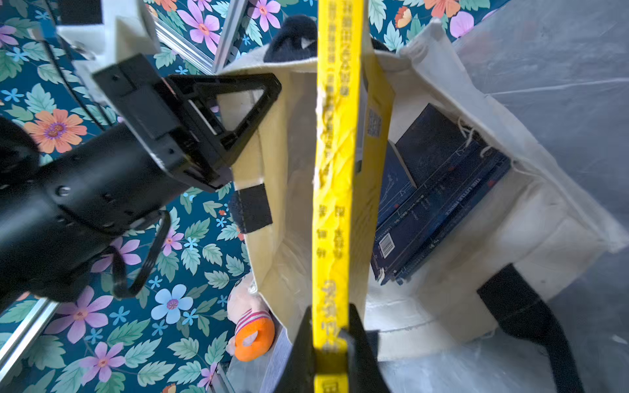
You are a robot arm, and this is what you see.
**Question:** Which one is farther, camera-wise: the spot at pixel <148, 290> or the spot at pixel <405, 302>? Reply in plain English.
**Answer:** The spot at pixel <148, 290> is the more distant one.

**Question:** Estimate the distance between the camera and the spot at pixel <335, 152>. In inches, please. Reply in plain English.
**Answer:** Depth: 2.5 in.

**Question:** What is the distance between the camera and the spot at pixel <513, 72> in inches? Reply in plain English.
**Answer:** About 11.9 in.

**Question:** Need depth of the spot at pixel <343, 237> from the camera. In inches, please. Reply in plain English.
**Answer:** Somewhere near 2.6 in.

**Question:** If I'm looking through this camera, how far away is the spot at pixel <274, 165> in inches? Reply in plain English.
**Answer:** 8.4 in, roughly.

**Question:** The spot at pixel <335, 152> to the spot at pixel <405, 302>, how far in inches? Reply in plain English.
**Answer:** I get 10.5 in.

